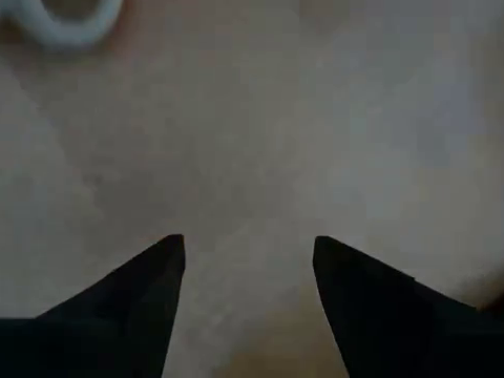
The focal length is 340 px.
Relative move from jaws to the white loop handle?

left: 7.3 cm, up: 6.7 cm and forward: 5.5 cm

